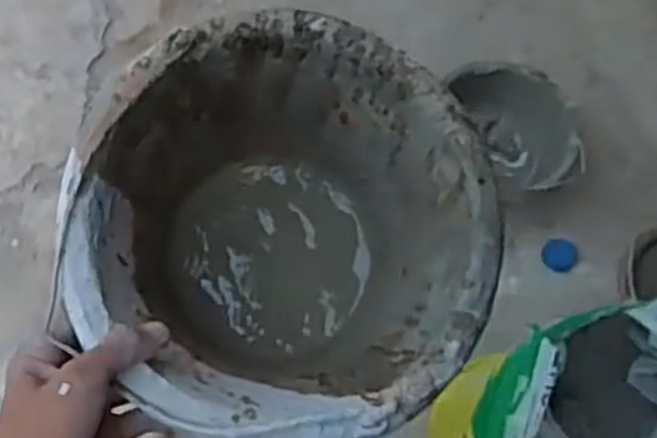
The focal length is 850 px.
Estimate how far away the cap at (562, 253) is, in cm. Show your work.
Endpoints: (540, 255), (579, 255)
Physical span ≈ 6.7 cm
Span in pixels = 579 - 540 = 39 px
Depth = focal length · physical span / span in pixels = 850 · 6.7 / 39 = 146.0 cm
